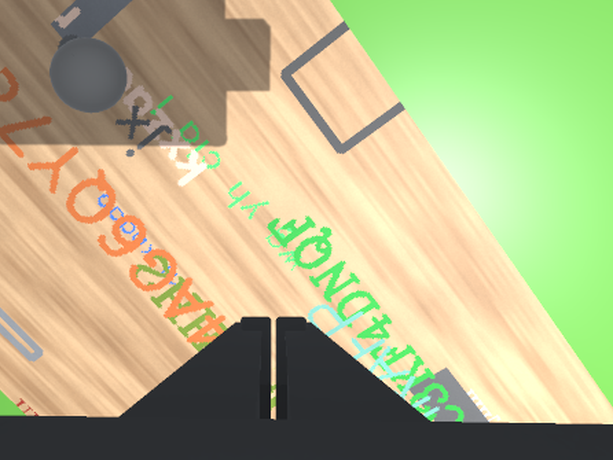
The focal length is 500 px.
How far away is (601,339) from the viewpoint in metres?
0.24

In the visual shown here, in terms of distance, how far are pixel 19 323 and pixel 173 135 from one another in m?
0.12

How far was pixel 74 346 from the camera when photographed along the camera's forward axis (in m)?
0.23

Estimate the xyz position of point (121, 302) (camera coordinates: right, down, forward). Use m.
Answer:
(-0.085, 0.033, 0.223)

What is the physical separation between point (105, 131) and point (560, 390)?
0.23m

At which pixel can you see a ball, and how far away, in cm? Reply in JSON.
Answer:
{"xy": [88, 74], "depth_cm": 16.3}

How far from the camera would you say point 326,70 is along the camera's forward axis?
0.629ft

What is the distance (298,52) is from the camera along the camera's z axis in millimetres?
189

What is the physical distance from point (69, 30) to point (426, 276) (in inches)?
7.05

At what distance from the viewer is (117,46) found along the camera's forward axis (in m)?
0.18

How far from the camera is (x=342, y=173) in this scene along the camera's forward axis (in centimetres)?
20.6

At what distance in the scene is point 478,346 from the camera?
237 mm

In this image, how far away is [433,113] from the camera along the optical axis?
0.20 meters

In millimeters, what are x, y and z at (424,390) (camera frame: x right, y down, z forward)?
(54, 75, 244)
